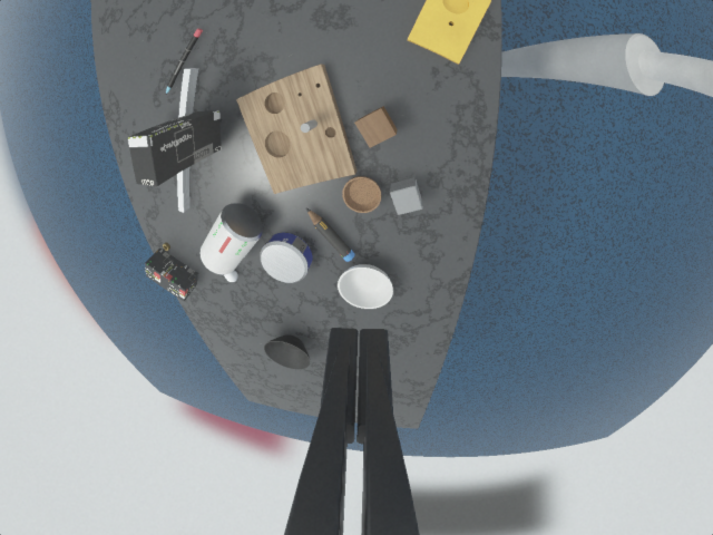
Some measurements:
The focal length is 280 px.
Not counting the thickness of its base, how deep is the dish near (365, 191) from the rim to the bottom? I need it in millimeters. 12
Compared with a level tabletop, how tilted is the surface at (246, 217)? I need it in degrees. 90
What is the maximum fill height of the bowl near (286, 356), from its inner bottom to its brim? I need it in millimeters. 40
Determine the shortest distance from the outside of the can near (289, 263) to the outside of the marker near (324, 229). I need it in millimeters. 38
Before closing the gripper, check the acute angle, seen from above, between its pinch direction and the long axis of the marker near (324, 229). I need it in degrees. 51
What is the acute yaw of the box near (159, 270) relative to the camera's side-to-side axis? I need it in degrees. 31
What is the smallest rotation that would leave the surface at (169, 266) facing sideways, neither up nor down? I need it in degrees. 0
